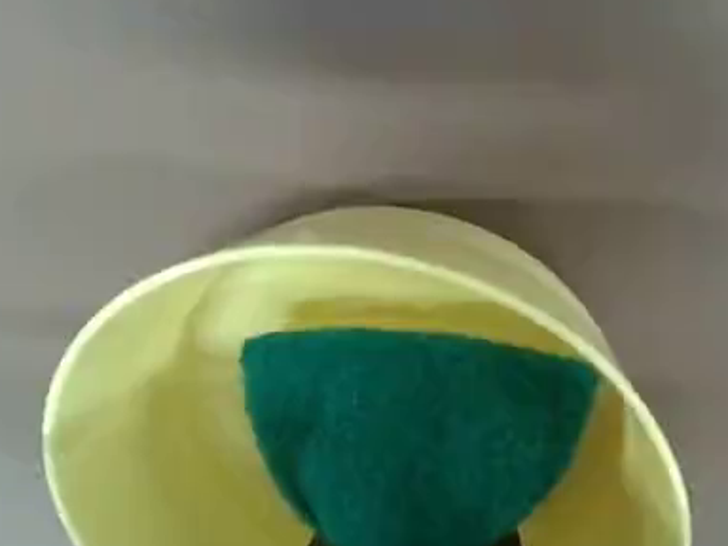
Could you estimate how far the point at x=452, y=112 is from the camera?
14.2 cm
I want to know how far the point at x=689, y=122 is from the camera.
13.2 cm
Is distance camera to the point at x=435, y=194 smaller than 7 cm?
no
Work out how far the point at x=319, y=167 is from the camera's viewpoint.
15.3 cm
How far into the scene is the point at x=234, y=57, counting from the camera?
14.8 cm
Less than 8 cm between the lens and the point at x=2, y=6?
no
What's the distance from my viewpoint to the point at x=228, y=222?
16.4 cm
